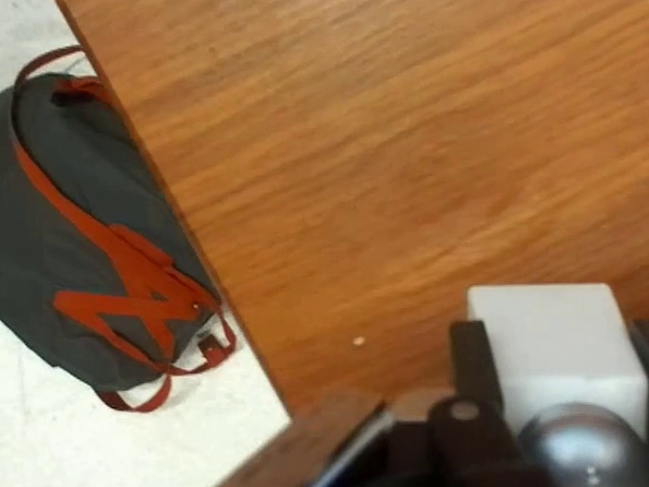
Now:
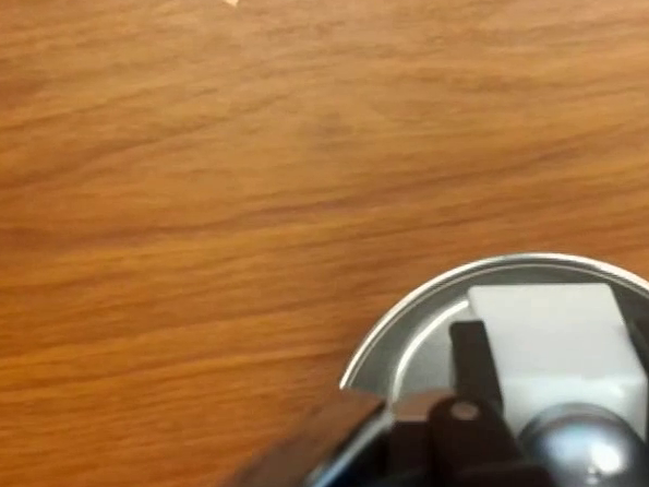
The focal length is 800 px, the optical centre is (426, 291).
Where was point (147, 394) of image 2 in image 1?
[583, 85]
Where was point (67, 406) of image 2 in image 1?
[498, 125]
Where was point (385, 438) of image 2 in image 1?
on the gripper
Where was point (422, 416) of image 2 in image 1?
on the gripper
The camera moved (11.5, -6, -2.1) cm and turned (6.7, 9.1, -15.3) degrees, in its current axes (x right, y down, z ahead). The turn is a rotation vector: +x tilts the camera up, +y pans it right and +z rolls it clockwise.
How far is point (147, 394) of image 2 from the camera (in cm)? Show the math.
In image 1: (583, 85)
Lens distortion: small
Corrected for the turn = (583, 85) rotated by (-6.7, -9.1, 15.3) degrees = (488, 215)
Disparity in x = 488 - 147 = 341 px
Pixels from centre = 488 - 426 = 62 px
Depth = (focal length · move right - pixels from centre · move ahead) / disparity = (800 · 11.5 - 62 · (-2.1)) / 341 = (9200 - (-130.2)) / 341 = 9330.2 / 341 = 27.4 cm
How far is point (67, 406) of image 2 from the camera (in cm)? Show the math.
In image 1: (498, 125)
Lens distortion: small
Corrected for the turn = (498, 125) rotated by (-6.7, -9.1, 15.3) degrees = (400, 228)
Disparity in x = 400 - 67 = 333 px
Pixels from centre = 400 - 426 = -26 px
Depth = (focal length · move right - pixels from centre · move ahead) / disparity = (800 · 11.5 - (-26) · (-2.1)) / 333 = (9200 - 54.6) / 333 = 9145.4 / 333 = 27.5 cm
